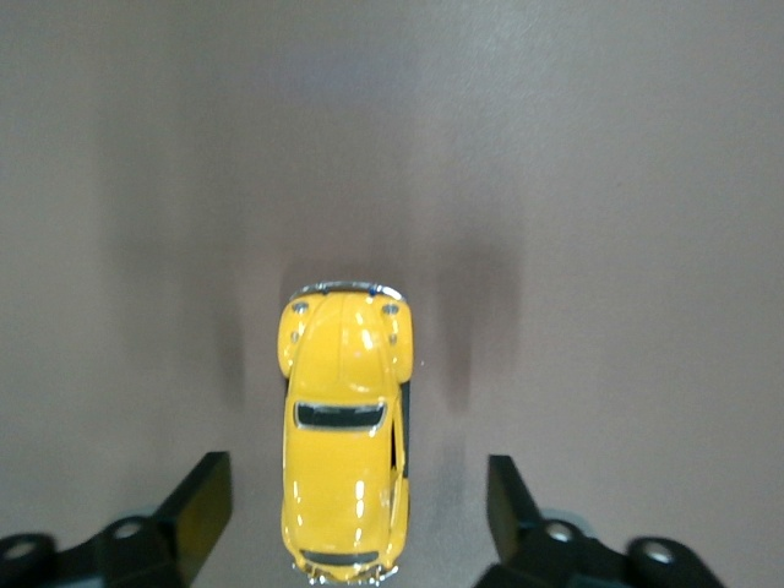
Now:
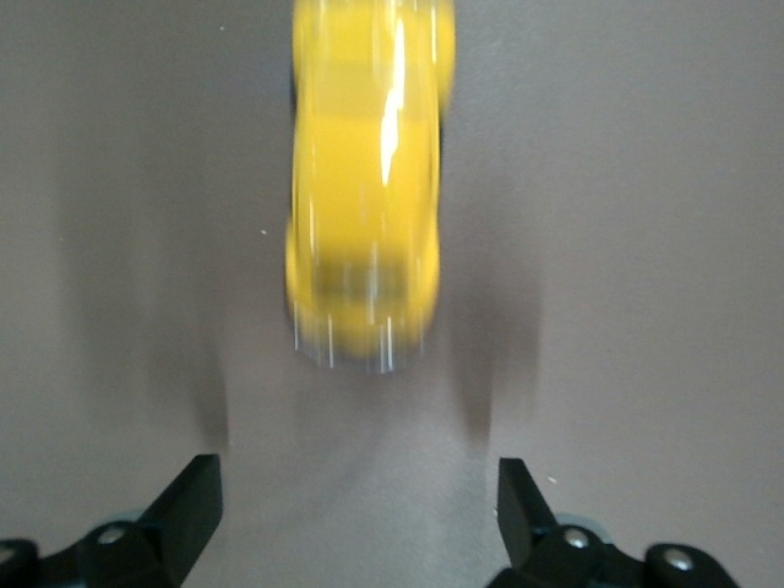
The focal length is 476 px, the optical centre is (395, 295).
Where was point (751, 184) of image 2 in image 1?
out of view
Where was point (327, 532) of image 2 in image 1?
out of view
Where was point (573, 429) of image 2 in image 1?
out of view
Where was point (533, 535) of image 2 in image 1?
on the gripper
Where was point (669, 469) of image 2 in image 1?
out of view
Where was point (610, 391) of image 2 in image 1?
out of view
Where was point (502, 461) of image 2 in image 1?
on the gripper
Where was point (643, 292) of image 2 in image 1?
out of view
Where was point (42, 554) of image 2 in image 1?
on the gripper
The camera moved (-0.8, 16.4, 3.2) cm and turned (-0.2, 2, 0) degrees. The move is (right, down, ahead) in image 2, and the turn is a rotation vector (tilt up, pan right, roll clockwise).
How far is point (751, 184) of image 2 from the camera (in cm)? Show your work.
In image 1: out of view, so can't triangulate
Estimated depth: about 15.6 cm
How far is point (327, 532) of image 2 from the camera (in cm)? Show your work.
In image 1: out of view, so can't triangulate
Estimated depth: about 16.3 cm
